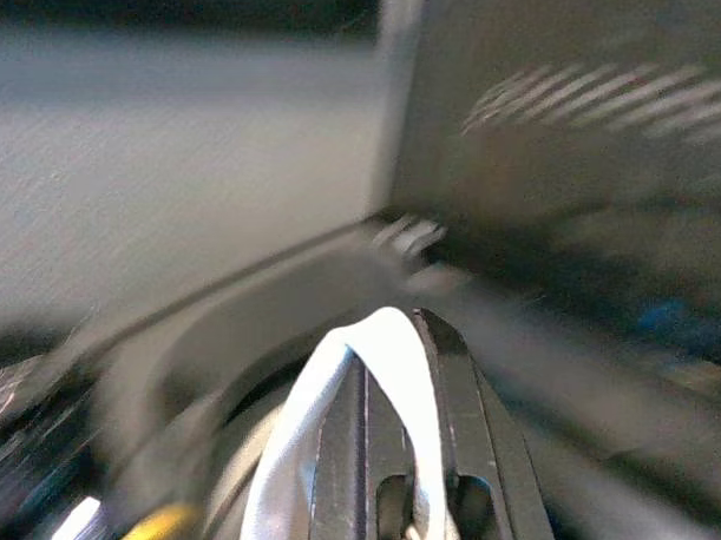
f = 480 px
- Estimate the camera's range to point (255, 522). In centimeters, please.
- Depth: 9.6 cm.
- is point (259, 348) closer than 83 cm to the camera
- Yes.
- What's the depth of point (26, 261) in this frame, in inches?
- Around 16.1 in.
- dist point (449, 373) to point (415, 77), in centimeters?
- About 36.9 cm apart.
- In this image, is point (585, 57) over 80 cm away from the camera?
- No.
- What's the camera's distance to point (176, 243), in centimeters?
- The depth is 49.6 cm.
